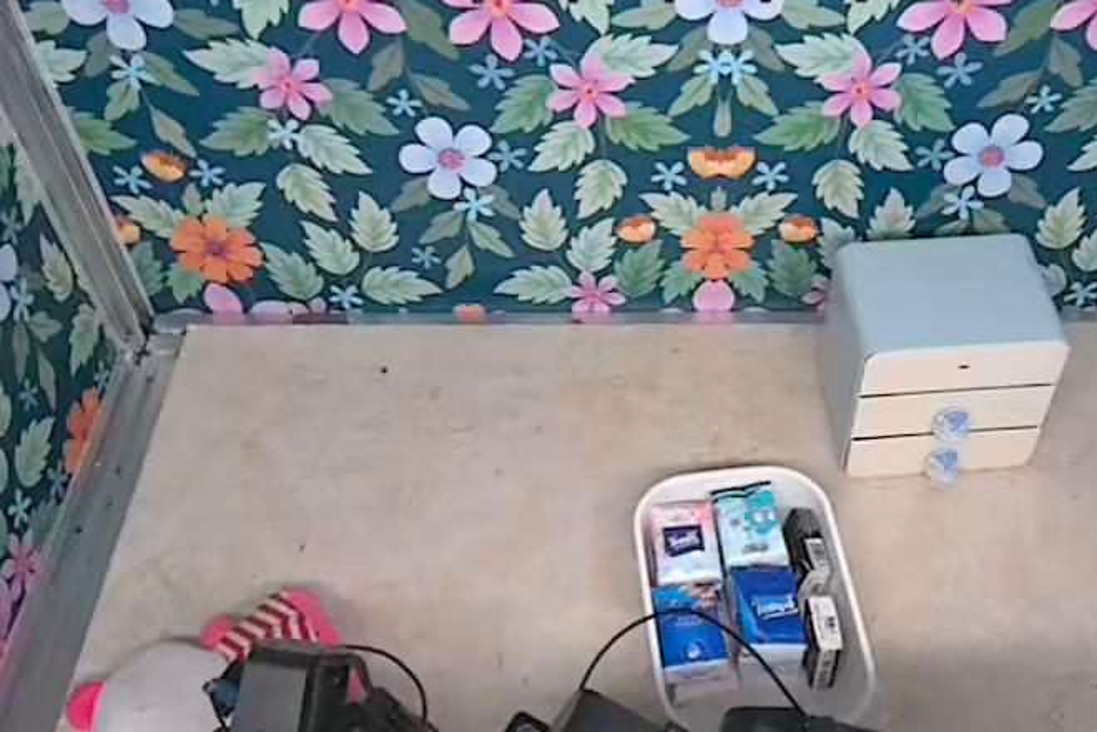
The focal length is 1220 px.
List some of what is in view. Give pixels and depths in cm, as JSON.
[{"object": "pale blue mini drawer chest", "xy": [943, 361], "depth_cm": 99.4}]
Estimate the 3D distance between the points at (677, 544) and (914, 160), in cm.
43.1
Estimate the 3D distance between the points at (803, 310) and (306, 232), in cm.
50.4
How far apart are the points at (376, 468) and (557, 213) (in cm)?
29.6
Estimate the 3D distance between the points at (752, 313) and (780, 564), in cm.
35.8
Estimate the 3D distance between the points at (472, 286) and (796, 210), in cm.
33.5
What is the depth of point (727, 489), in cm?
101.9
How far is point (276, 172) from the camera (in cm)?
113.3
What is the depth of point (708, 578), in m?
0.969
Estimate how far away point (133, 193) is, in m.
1.148
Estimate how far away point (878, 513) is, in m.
1.083
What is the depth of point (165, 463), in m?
1.129
